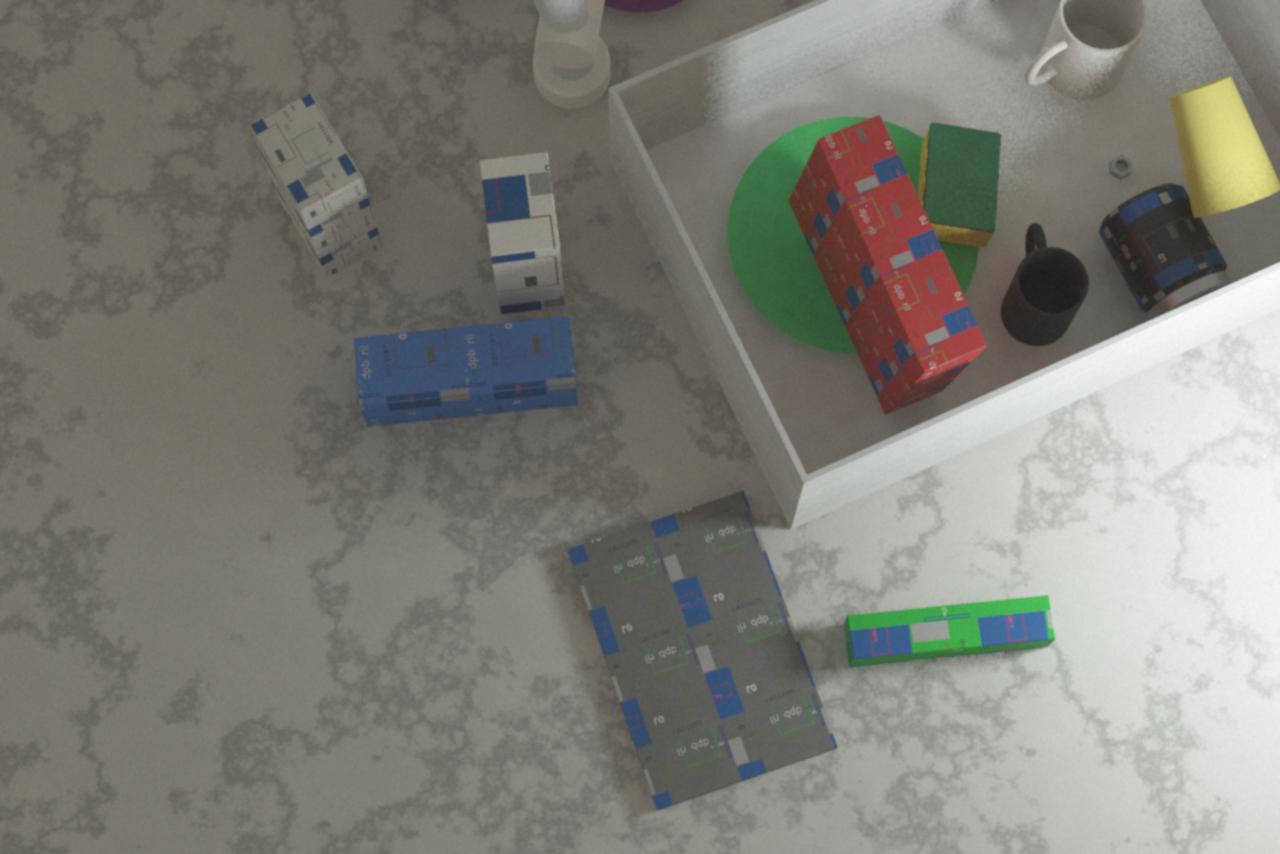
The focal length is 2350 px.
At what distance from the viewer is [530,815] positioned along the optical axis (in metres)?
2.087

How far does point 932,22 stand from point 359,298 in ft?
2.017

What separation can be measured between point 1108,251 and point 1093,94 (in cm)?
15.6

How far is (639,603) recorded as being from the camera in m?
2.128

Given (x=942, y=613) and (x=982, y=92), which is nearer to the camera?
(x=942, y=613)

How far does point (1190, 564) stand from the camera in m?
2.150

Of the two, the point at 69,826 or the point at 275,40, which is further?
the point at 275,40

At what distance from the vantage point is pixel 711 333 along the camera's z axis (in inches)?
83.48

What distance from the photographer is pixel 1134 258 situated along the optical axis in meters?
2.155

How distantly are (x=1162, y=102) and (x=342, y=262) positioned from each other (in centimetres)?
80.3

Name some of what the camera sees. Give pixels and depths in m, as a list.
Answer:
- mug (1043, 292): 2.213 m

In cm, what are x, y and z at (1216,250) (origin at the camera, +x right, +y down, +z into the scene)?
(52.8, -16.2, 215.3)

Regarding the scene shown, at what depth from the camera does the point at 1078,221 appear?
223.7 cm

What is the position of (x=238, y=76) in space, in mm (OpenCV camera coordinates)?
(-389, -340, 2279)

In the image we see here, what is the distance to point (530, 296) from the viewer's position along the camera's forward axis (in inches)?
85.57

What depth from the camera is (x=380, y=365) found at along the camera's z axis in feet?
6.973

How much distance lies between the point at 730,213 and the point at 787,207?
5.7cm
